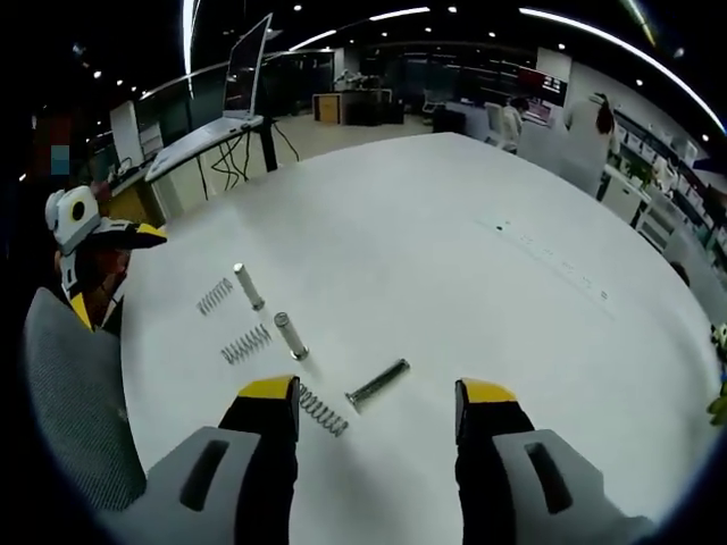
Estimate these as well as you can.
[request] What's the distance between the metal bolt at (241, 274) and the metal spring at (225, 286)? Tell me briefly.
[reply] approx 3.4 inches
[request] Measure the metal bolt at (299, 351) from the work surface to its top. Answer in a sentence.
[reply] I'd say 2.3 inches.
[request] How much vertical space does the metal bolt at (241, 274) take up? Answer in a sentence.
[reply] I'd say 2.3 inches.
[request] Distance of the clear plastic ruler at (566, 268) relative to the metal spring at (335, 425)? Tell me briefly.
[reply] Straight line: 15.2 inches.
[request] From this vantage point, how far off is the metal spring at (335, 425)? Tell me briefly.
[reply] Somewhere near 6.5 inches.
